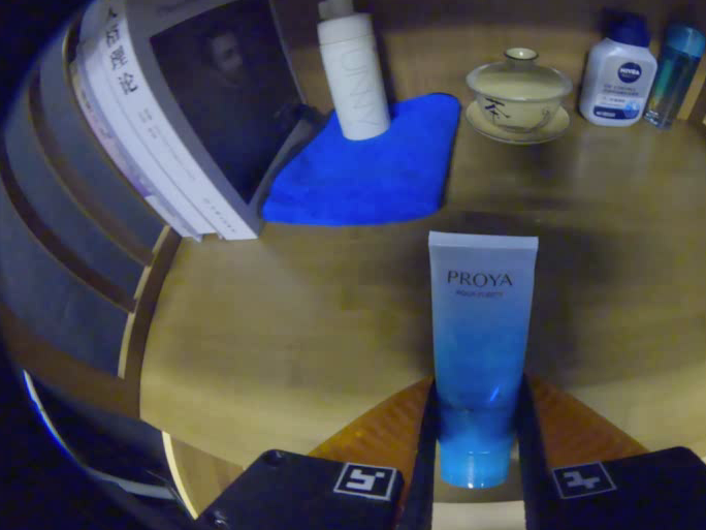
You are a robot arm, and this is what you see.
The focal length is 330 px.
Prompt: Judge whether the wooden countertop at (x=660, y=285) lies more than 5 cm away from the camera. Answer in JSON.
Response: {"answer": true}

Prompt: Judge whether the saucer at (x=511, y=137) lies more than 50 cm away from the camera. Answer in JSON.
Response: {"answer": false}

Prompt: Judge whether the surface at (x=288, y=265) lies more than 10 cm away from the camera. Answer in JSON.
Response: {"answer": true}

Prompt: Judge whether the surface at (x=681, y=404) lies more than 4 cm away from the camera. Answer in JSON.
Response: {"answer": true}

